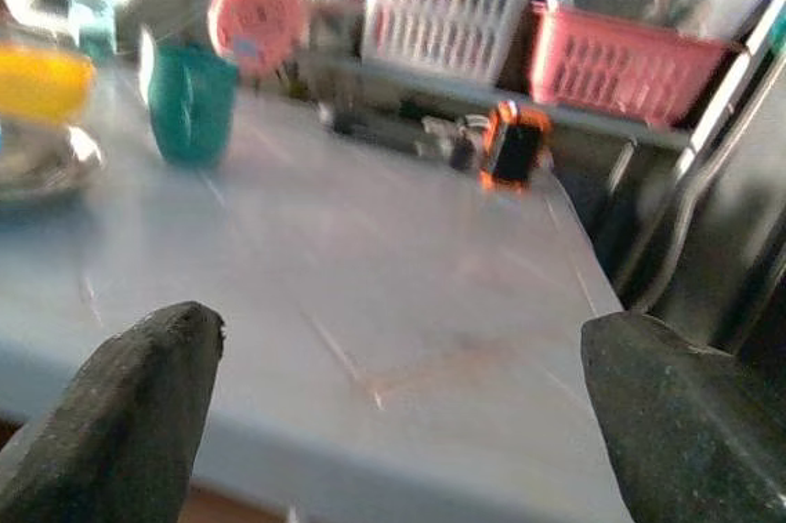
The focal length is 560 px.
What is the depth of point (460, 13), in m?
0.799
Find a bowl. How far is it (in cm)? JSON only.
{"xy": [26, 91], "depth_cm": 46.0}
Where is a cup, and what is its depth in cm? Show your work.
Location: (192, 86)
Endpoints: (147, 99), (234, 102)
Size in pixels = √((234 − 147)² + (102 − 99)²) = 87 px
Physical size ≈ 7.1 cm
Depth = focal length × physical size ÷ size in pixels = 560 × 7.1 ÷ 87 = 45.7 cm
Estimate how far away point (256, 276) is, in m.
0.344
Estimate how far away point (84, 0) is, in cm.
95.3
